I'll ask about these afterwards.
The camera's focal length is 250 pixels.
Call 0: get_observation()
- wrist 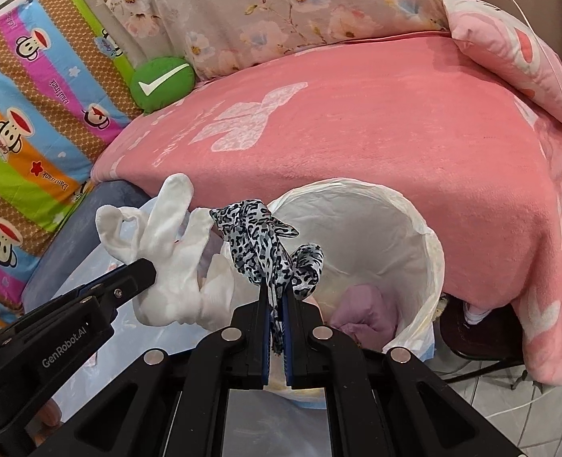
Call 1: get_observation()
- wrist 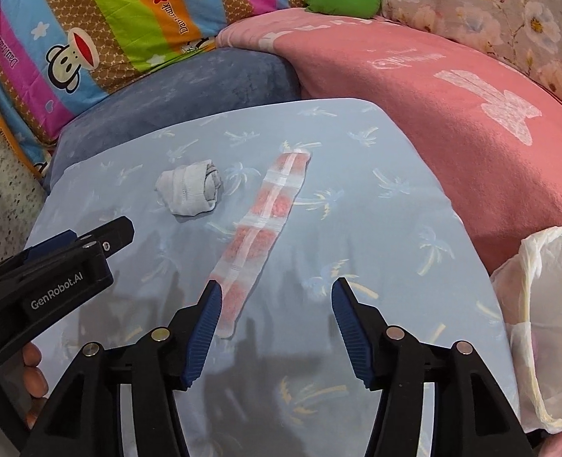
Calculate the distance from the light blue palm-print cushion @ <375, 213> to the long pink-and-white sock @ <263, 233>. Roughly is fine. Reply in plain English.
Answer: The distance from the light blue palm-print cushion @ <375, 213> to the long pink-and-white sock @ <263, 233> is 11 cm.
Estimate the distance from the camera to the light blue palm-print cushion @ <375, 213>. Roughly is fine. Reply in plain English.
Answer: Measured from the camera, the light blue palm-print cushion @ <375, 213> is 22 cm away.
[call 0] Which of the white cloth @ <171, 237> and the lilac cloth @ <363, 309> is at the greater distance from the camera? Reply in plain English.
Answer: Between the white cloth @ <171, 237> and the lilac cloth @ <363, 309>, the greater distance from the camera belongs to the lilac cloth.
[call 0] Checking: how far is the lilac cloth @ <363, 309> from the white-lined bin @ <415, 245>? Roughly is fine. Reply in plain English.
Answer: A straight line from the lilac cloth @ <363, 309> to the white-lined bin @ <415, 245> would be 14 cm long.
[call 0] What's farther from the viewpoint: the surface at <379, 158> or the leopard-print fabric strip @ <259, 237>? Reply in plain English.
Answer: Of the surface at <379, 158> and the leopard-print fabric strip @ <259, 237>, the one sitting further away is the surface at <379, 158>.
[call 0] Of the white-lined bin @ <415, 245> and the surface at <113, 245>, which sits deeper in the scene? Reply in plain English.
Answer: As for the white-lined bin @ <415, 245> and the surface at <113, 245>, the farther away is the white-lined bin @ <415, 245>.
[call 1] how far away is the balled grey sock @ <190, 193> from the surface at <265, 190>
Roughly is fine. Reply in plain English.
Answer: The surface at <265, 190> and the balled grey sock @ <190, 193> are 8 cm apart.
